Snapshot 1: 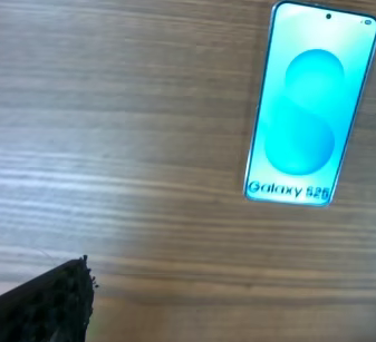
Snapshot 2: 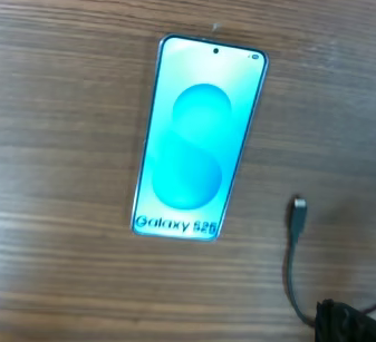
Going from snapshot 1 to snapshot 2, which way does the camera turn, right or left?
right
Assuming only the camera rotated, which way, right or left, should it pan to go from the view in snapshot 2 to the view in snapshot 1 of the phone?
left
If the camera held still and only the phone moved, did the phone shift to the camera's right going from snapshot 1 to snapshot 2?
no
